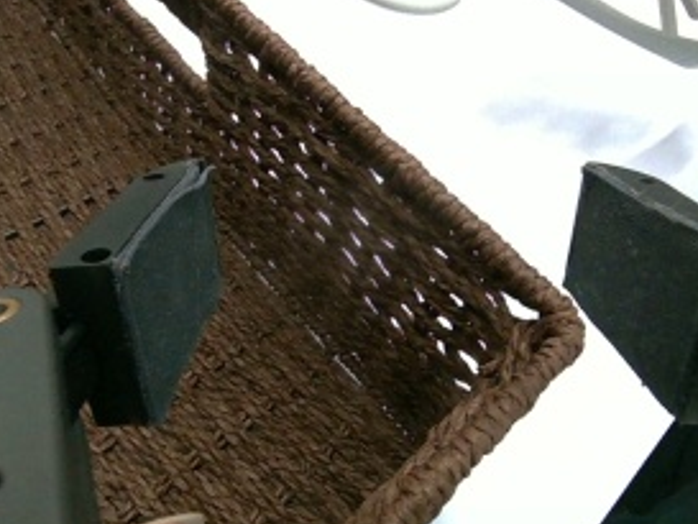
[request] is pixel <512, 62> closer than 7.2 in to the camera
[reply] no
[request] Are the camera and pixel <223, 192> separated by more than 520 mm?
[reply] no
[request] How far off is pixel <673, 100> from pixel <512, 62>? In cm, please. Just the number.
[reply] 12.1
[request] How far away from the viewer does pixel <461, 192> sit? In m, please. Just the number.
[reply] 0.305
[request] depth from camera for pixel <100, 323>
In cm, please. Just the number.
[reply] 7.8
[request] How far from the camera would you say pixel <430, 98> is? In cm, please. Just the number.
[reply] 34.6
